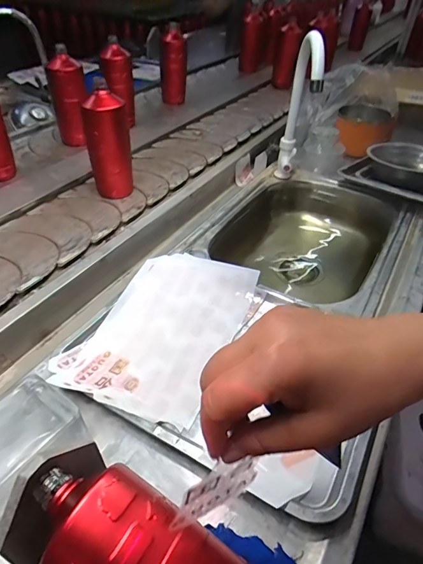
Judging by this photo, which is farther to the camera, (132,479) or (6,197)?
(6,197)

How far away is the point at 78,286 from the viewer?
616 mm

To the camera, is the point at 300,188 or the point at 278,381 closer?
the point at 278,381

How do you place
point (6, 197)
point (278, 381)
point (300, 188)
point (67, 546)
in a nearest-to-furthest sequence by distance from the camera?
point (278, 381) → point (67, 546) → point (6, 197) → point (300, 188)

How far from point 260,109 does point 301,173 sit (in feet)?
1.247

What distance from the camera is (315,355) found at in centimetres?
19.5

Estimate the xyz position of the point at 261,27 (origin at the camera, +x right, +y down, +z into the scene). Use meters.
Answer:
(0.201, -1.025, 1.569)

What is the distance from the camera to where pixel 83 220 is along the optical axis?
0.736 metres

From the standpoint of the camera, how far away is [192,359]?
0.532m

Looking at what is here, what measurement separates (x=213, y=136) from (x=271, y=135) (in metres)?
0.160

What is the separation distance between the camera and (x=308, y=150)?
3.182ft

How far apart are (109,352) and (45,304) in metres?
0.138

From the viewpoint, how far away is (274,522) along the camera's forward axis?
38.0 cm

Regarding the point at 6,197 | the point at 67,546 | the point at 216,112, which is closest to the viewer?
the point at 67,546

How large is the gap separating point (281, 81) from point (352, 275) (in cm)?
84.0

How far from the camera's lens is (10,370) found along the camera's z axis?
1.801 feet

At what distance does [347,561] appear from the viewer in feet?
1.158

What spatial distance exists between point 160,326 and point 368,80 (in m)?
0.908

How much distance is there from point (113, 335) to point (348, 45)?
1927 millimetres

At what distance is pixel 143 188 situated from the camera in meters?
0.842

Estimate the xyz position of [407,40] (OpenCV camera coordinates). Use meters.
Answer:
(0.859, -1.060, 1.712)

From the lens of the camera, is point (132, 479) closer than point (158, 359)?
Yes

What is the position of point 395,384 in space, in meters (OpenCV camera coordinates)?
(0.097, 0.054, 0.206)
